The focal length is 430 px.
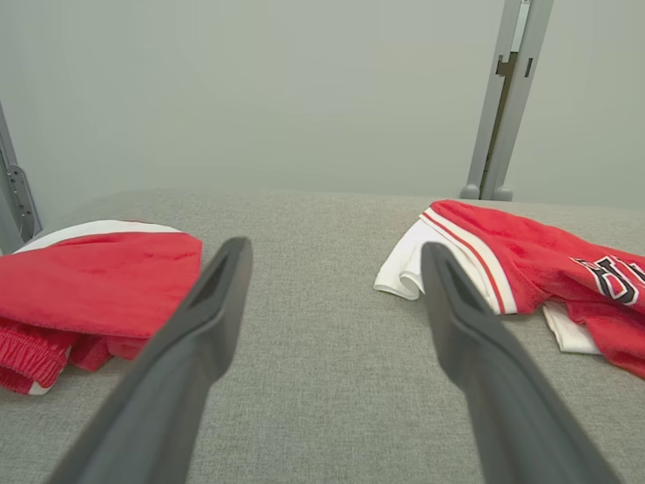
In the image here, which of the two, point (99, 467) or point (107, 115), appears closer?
point (99, 467)

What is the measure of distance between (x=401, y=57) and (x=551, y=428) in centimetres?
82.2

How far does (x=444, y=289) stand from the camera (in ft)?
0.295

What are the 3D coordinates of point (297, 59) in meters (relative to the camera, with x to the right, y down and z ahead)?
(-0.048, -0.345, 0.788)

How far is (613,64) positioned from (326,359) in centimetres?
83.6

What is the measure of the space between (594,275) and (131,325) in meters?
0.310

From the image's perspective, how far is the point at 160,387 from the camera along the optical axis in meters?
0.067

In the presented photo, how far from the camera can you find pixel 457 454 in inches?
9.38

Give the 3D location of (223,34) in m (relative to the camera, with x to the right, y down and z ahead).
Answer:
(-0.183, -0.384, 0.768)

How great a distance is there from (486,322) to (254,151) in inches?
33.14

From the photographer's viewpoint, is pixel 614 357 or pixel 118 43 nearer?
pixel 614 357

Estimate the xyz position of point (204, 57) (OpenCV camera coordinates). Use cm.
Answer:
(-22.2, -34.9, 78.8)

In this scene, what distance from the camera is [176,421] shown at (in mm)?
67

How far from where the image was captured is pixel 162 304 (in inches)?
11.18

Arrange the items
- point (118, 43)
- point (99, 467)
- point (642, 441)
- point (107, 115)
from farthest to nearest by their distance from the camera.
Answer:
point (107, 115), point (118, 43), point (642, 441), point (99, 467)

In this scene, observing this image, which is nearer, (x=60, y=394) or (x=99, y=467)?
(x=99, y=467)

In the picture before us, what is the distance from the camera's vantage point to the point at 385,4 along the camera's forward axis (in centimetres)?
73.9

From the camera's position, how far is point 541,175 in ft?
2.911

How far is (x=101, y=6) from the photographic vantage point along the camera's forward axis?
74.5cm

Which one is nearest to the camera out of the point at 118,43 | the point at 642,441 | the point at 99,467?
the point at 99,467

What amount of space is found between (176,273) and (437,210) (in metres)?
0.257

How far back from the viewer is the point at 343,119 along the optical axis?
84.3 cm

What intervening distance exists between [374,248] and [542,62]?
2.043 ft
